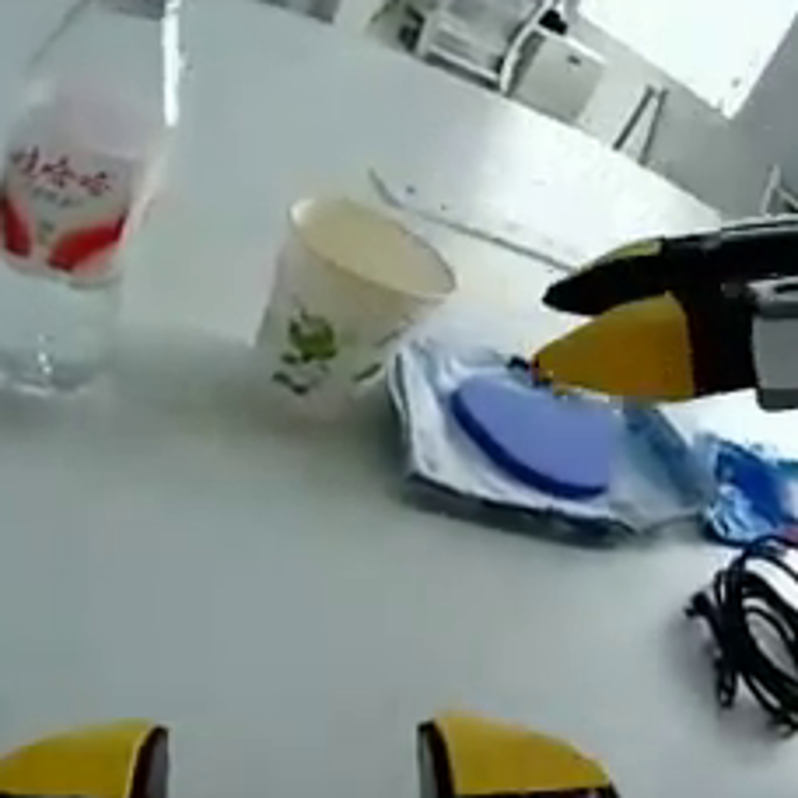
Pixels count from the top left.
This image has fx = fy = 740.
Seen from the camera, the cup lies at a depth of 275 mm.
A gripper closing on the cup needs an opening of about 58 mm.
